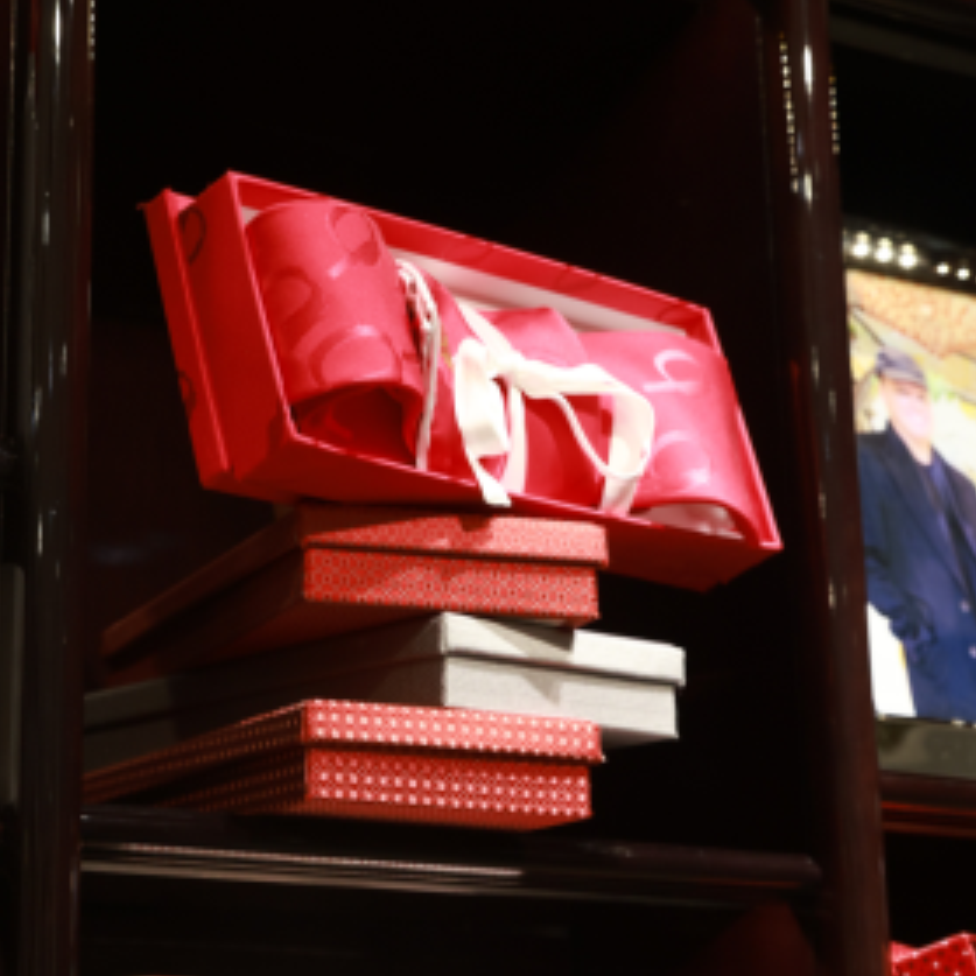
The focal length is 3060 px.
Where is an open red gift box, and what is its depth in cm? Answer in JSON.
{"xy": [295, 463], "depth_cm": 142.9}
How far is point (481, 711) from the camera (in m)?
1.44
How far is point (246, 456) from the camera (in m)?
1.44
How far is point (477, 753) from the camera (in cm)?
143.5
